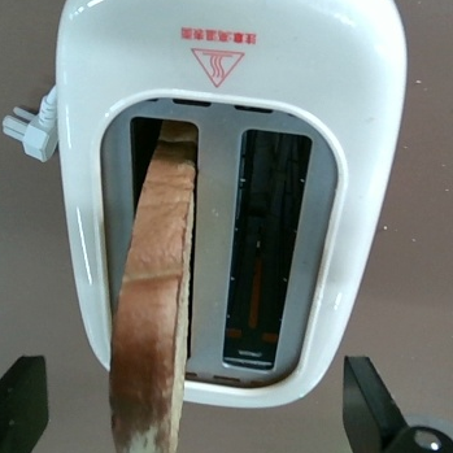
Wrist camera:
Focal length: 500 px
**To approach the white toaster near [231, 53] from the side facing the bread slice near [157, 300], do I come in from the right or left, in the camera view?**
Left

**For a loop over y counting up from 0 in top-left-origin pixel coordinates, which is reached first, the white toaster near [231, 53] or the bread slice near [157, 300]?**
The white toaster

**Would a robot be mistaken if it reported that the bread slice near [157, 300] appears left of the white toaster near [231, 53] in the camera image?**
No

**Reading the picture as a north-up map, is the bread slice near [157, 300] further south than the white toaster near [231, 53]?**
Yes

